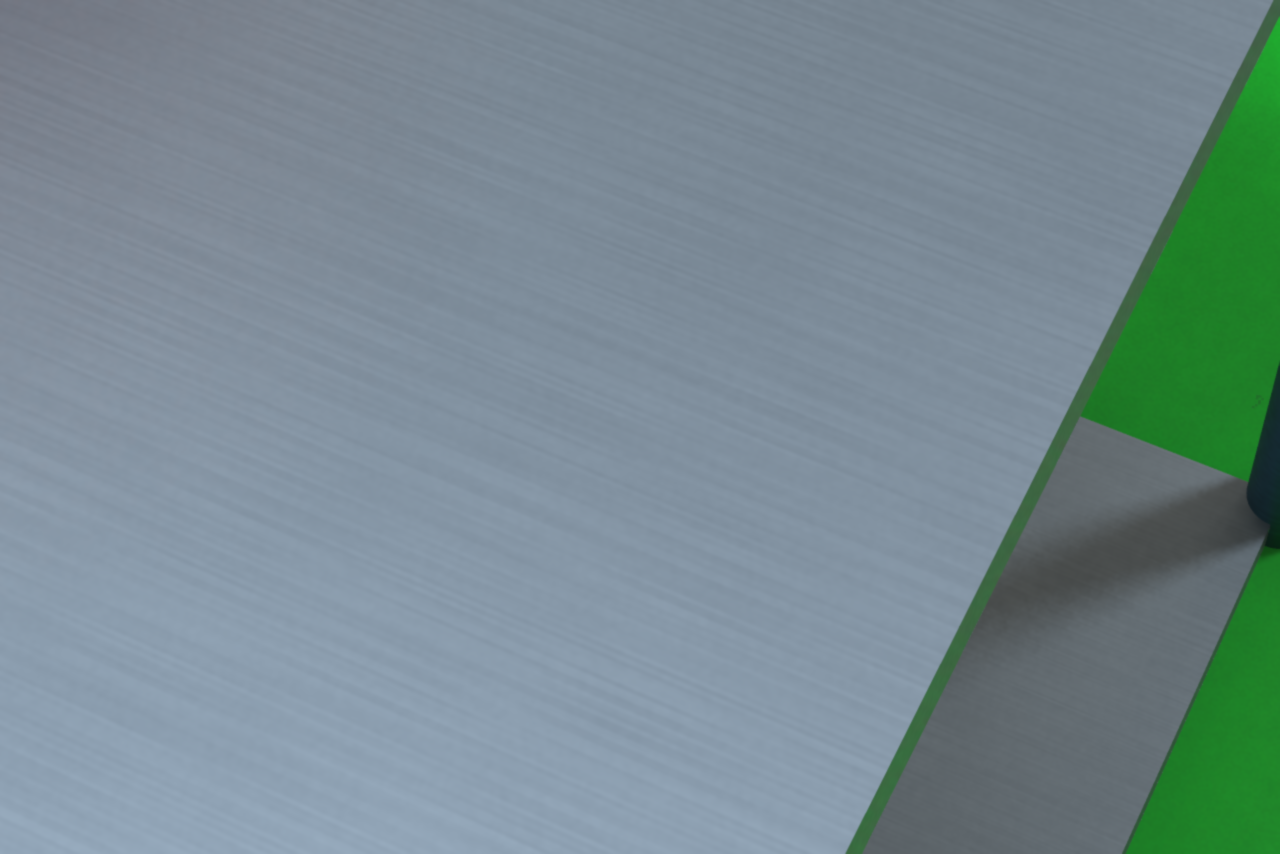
How far off is the spot at [826, 381] from whoever took this picture? No need to be exact. -> 0.26 meters from the camera.
I'd like to know which is nearer the camera: the spot at [1012, 591] or the spot at [675, 75]. -> The spot at [675, 75] is closer.
Guess how far the spot at [122, 304] is from the lens. No need to be exact. -> It's roughly 0.26 meters from the lens.
Distance of the spot at [1175, 560] from the lens? No need to be exact. -> Estimated at 0.52 meters.
Quick one: depth of the spot at [404, 351]? No need to be exact. -> Its depth is about 0.26 meters.
Range to the spot at [836, 633]? No need to be exact. -> Estimated at 0.24 meters.
I want to know how far the spot at [1012, 591] is from the spot at [1175, 560]. No need to be exact. -> It's about 0.03 meters.
How long would a straight line from the spot at [675, 75] to the spot at [404, 351] be? No need to be exact. -> It comes to 0.04 meters.
